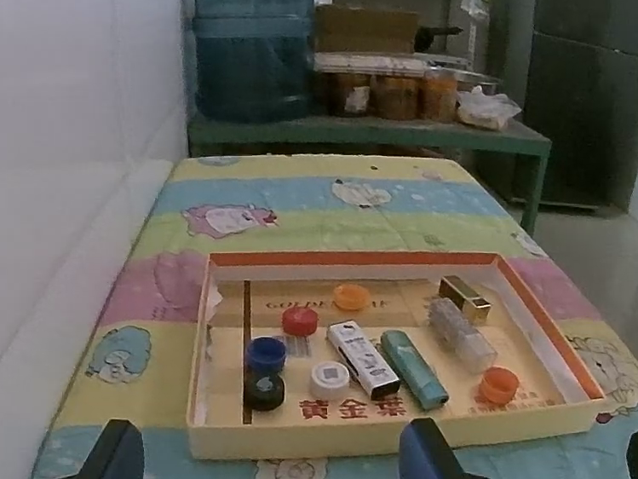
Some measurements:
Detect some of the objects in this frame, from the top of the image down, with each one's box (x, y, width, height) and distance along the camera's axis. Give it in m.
1. orange bottle cap: [334, 283, 37, 30]; 0.479 m
2. clear plastic bottle: [428, 297, 69, 76]; 0.427 m
3. red bottle cap: [281, 307, 38, 30]; 0.430 m
4. teal tube: [380, 331, 69, 80]; 0.402 m
5. blue bottle cap: [245, 337, 42, 37]; 0.399 m
6. white bottle cap: [311, 361, 40, 39]; 0.376 m
7. orange bottle cap: [478, 366, 42, 40]; 0.377 m
8. black bottle cap: [244, 373, 41, 39]; 0.367 m

